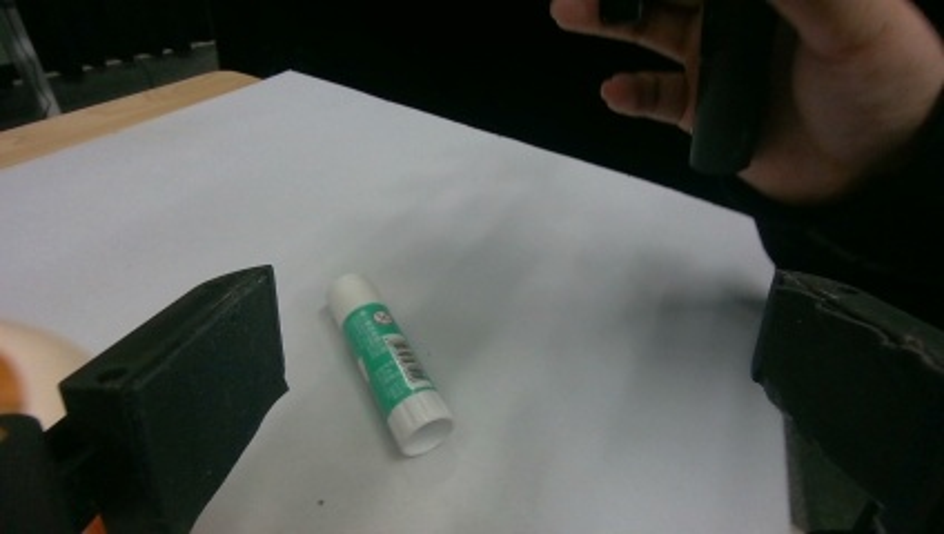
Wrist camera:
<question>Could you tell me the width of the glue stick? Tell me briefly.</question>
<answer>Just about 2.4 centimeters.</answer>
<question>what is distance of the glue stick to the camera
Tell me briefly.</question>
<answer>Maybe 21.2 centimeters.</answer>
